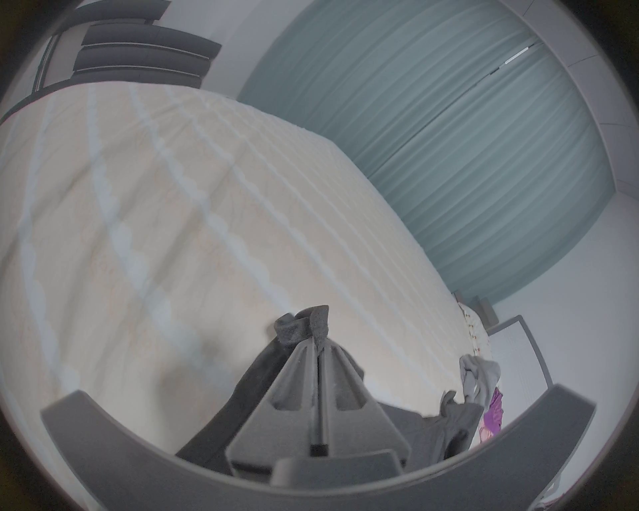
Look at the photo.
Input: Tell me: point (338, 314) or point (231, 272), which is nearer the camera?
A: point (231, 272)
B: point (338, 314)
Output: A: point (231, 272)
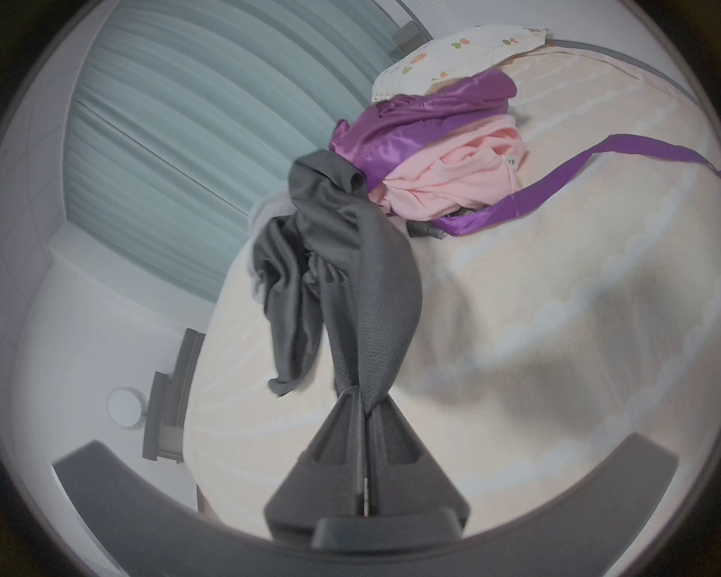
Input: Tell me: point (444, 447) or point (322, 160), which is nearer the camera?
A: point (322, 160)
B: point (444, 447)
Output: B: point (444, 447)
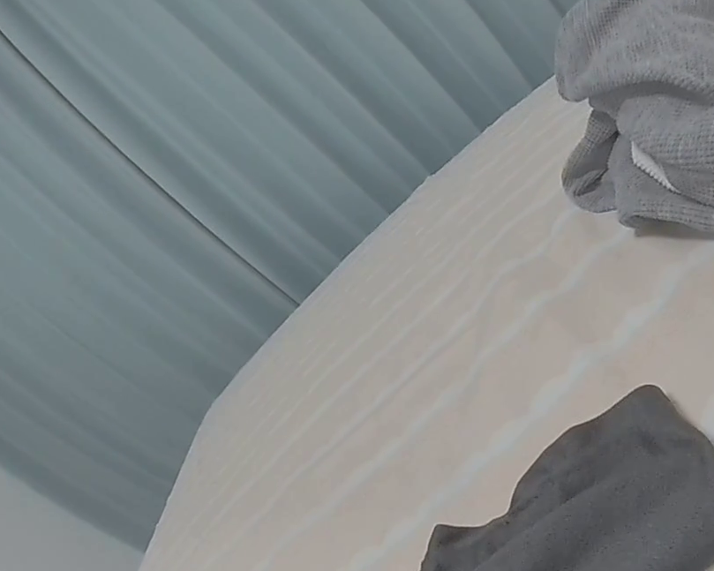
Input: Tell me: point (495, 83) or point (119, 393), which is nearer the camera?
A: point (119, 393)
B: point (495, 83)
Output: B: point (495, 83)
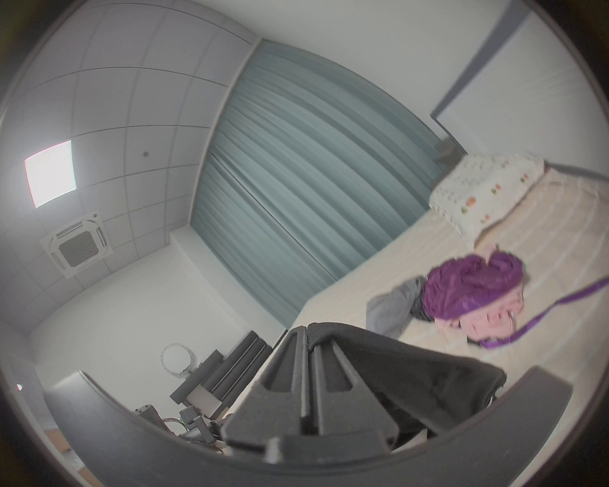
Input: Tell me: point (423, 153) or point (297, 295), which is nearer the camera?
A: point (297, 295)
B: point (423, 153)
Output: B: point (423, 153)
